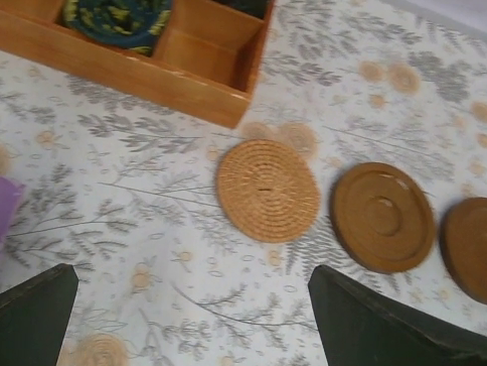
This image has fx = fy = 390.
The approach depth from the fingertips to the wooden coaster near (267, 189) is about 169mm.
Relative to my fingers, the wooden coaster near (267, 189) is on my right.
